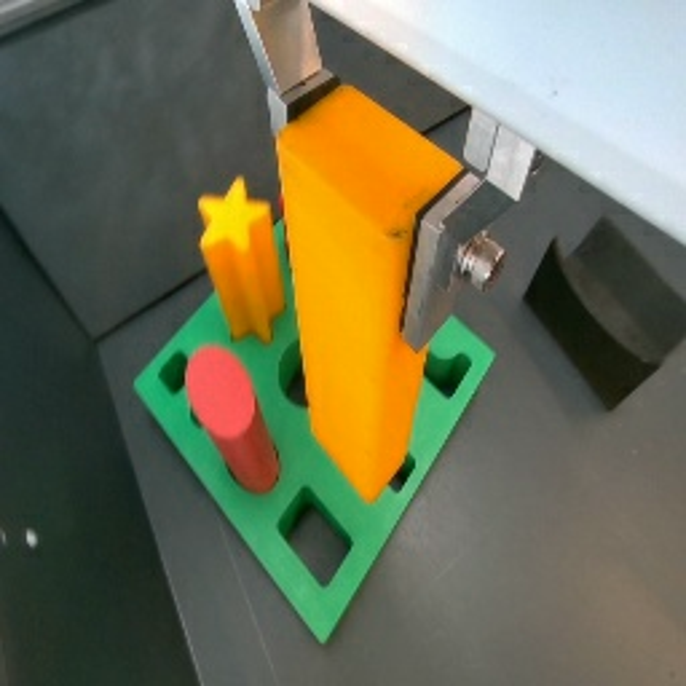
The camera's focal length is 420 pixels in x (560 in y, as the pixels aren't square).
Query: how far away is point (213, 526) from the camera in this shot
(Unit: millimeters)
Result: Point (213, 526) is at a depth of 372 mm.
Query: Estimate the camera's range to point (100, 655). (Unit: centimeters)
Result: Point (100, 655) sits 26.5 cm from the camera.
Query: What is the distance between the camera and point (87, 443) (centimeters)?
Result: Relative to the camera, point (87, 443) sits at a depth of 35.2 cm.
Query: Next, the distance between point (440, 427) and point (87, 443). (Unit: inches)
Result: From point (440, 427) to point (87, 443) it is 11.7 in.
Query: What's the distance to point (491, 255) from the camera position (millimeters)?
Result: The depth of point (491, 255) is 105 mm.
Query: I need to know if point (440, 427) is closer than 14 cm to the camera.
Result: no
